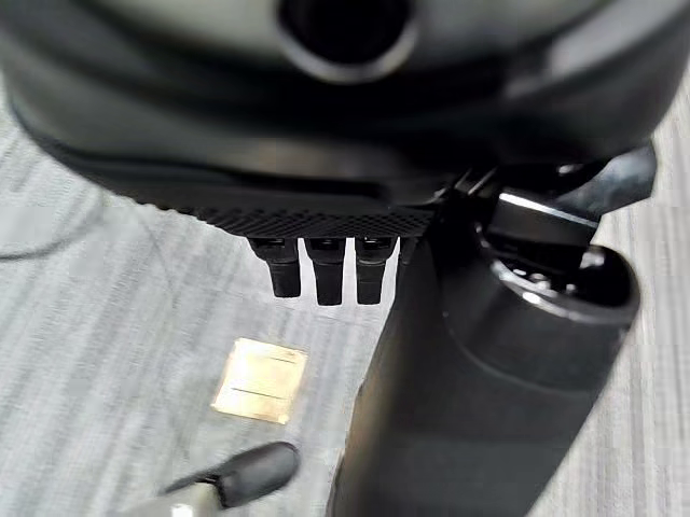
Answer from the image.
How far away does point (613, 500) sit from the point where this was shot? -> 59.5 centimeters
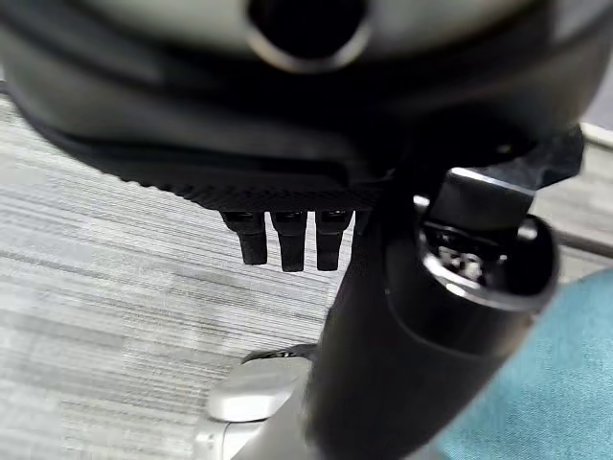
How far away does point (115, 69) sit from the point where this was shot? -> 5.0 centimeters
